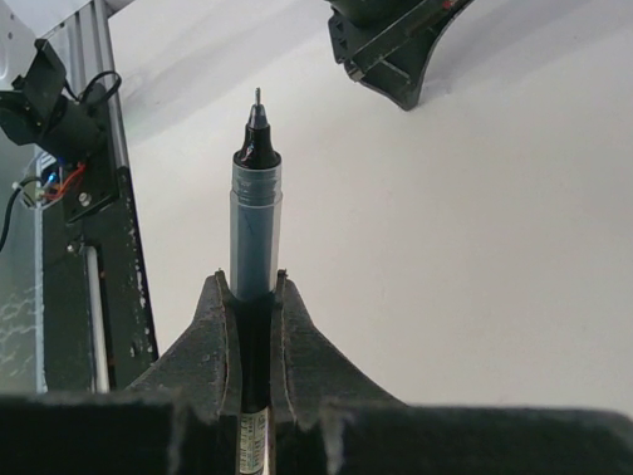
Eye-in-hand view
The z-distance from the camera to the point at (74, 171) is 59 centimeters.
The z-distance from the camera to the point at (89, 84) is 63 centimeters.
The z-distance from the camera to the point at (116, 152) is 59 centimeters.
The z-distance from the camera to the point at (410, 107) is 45 centimeters.
